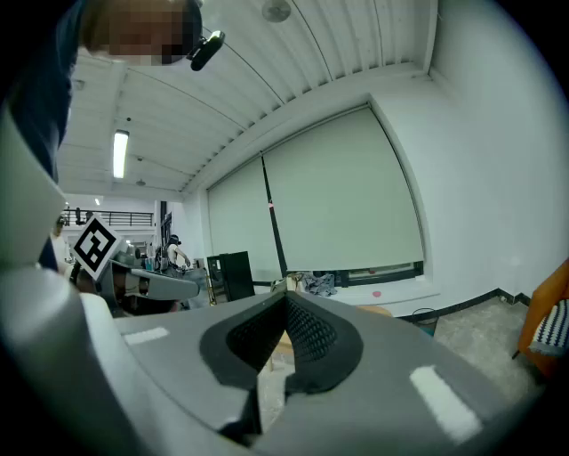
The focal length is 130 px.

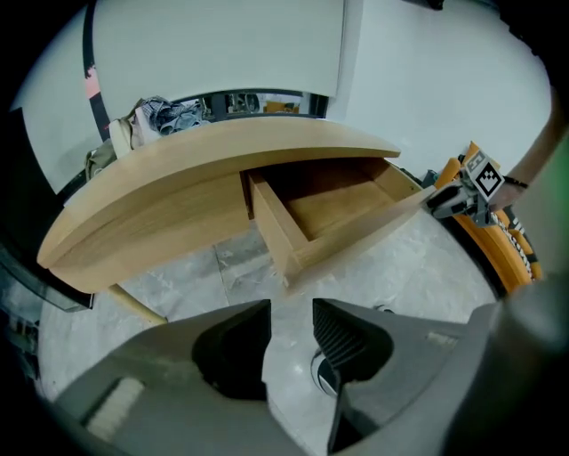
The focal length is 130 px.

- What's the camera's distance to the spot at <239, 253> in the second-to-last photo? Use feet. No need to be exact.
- Roughly 5 feet.
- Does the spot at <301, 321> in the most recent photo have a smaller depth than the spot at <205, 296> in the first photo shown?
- Yes.
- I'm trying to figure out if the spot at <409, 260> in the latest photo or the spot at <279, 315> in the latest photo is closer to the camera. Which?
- The spot at <279, 315> in the latest photo.
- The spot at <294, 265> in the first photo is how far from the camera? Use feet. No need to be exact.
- Roughly 6 feet.
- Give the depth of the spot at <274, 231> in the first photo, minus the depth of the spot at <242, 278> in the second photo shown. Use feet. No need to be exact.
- 5 feet.
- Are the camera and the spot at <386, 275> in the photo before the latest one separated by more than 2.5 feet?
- Yes.
